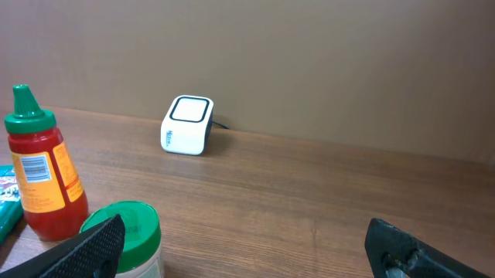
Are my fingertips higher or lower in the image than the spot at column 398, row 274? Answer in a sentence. In the image, the fingertips appear higher than the spot at column 398, row 274.
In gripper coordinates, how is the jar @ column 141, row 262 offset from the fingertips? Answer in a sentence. For the jaws to reach the jar @ column 141, row 262, they need to travel 8.5 centimetres left, 10.6 centimetres down and 7.0 centimetres forward.
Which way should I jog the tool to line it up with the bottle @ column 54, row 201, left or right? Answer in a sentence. With respect to the fingers, the bottle @ column 54, row 201 is located on the left.
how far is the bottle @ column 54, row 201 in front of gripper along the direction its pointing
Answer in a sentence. The remaining forward travel before the fingers are even with the bottle @ column 54, row 201 is 14.6 centimetres.
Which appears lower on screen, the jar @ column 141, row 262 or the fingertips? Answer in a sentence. The jar @ column 141, row 262 is lower in the photo.
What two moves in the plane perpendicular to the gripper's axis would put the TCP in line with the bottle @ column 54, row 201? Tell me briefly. The gripper should go 21.0 centimetres left and 10.5 centimetres down.
